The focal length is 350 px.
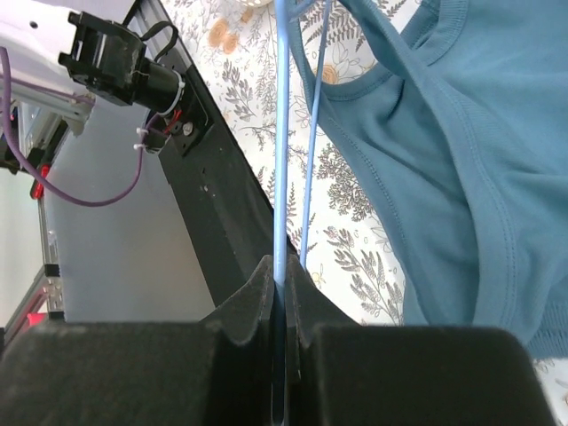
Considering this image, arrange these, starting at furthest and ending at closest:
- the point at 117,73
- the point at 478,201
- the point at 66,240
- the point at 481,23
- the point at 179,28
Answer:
the point at 66,240
the point at 179,28
the point at 117,73
the point at 481,23
the point at 478,201

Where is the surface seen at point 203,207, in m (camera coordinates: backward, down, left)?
(-0.431, -0.012, 0.100)

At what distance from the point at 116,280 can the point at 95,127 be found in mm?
343

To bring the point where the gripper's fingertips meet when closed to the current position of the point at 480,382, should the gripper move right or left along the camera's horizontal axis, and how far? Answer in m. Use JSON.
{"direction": "right", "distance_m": 0.019}

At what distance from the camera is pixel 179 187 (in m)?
0.471

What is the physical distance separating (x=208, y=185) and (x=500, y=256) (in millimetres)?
325

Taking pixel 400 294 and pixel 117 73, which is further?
pixel 117 73

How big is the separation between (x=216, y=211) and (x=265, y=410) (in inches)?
13.95

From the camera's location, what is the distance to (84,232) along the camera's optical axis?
2.132 feet

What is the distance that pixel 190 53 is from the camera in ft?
1.674

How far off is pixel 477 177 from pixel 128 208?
500 mm

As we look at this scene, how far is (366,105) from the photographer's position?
28.4 centimetres

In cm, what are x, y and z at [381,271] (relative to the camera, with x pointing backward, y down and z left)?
(-27.5, 4.3, -7.6)

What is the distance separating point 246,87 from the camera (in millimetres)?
416

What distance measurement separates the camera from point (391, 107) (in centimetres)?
27.4

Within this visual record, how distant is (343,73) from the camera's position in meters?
0.328

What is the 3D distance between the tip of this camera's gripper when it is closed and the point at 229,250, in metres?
0.248

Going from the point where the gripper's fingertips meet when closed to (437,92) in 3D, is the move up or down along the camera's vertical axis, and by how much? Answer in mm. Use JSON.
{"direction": "up", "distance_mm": 99}

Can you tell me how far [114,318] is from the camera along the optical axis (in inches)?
20.80

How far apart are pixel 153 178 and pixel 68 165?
1.244 feet

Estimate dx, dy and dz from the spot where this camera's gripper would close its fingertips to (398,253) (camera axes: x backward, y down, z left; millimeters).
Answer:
(-107, 8, -85)

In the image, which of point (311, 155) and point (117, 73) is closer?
point (311, 155)

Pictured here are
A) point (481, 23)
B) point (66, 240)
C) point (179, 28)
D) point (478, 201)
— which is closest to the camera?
point (478, 201)

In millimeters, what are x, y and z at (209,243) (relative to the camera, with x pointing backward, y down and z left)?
(-412, 32, 88)

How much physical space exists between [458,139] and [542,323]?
0.122m

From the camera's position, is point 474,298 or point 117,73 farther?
point 117,73

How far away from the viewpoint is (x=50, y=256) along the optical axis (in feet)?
2.423
